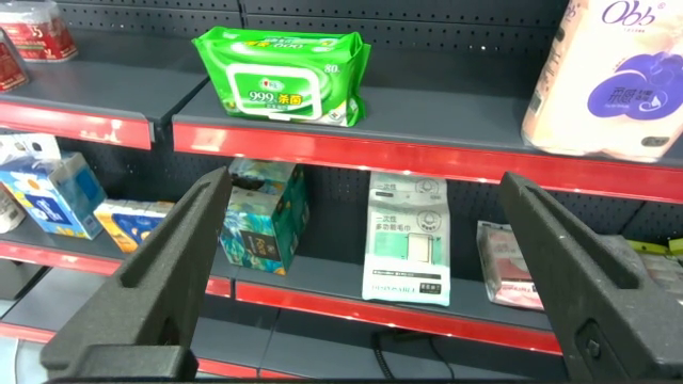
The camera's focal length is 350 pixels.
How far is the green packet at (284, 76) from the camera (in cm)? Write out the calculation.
Actual size ≈ 17.9 cm
Edges: (208, 73), (360, 79)
Apparent size = √((360 - 208)² + (79 - 73)²) = 152 px
Distance = focal length × actual size / apparent size = 350 × 17.9 / 152 = 41.2 cm
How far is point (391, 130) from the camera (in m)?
0.432
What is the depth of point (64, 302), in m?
0.989
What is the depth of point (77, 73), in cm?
54.5
